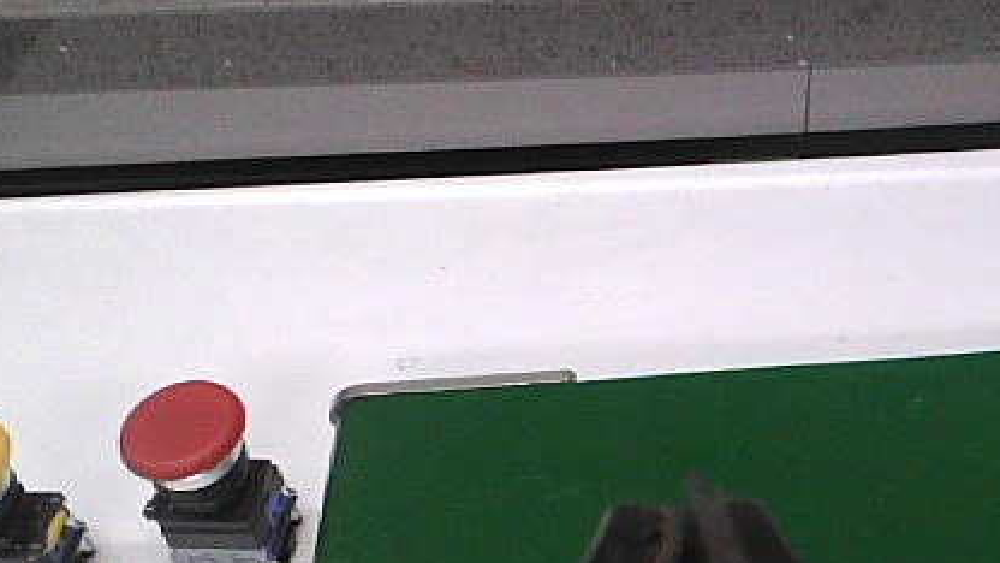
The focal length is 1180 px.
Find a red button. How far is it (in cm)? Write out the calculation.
Location: (186, 424)
Edges: (121, 430), (243, 430)
Span in pixels = 243 - 121 = 122 px
Physical span ≈ 3.8 cm
Depth = focal length * physical span / span in pixels = 1180 * 3.8 / 122 = 36.8 cm
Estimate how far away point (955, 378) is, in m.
0.38
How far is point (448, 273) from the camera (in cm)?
52.1
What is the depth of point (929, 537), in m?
0.34
